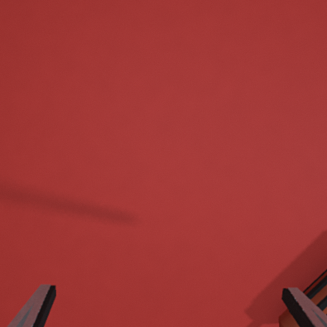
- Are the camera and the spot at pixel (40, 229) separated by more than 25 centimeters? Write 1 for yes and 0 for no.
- 0
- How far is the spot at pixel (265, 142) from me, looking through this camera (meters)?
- 0.156 meters
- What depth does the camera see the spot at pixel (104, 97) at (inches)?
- 5.7 inches
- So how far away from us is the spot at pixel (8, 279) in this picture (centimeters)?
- 16.4 centimeters
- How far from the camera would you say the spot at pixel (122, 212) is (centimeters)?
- 16.0 centimeters
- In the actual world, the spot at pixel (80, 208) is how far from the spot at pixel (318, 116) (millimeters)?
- 122 millimeters
